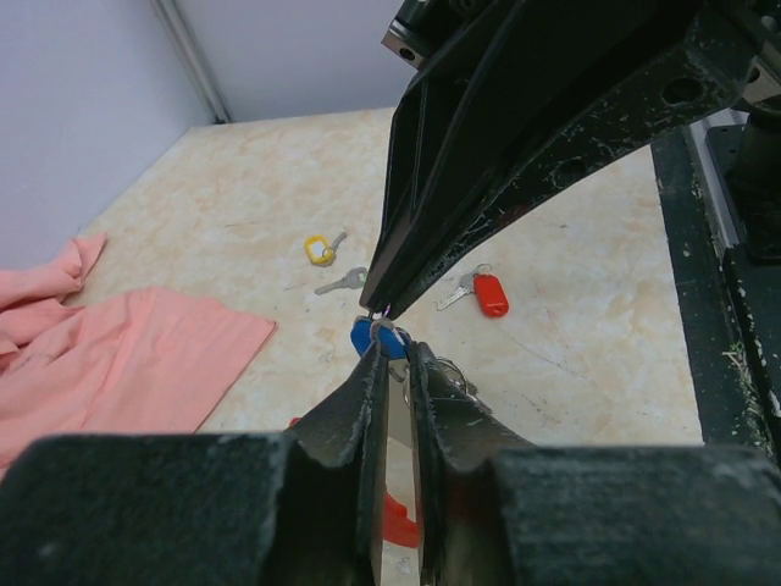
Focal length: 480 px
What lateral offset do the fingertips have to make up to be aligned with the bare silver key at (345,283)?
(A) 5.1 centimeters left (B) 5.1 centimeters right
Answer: A
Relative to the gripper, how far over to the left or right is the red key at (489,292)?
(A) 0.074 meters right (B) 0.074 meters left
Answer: A
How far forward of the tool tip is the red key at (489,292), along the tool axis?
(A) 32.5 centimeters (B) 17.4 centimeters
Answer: B
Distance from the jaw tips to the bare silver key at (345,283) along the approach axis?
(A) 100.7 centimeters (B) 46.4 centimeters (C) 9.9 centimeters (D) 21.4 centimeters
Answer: D
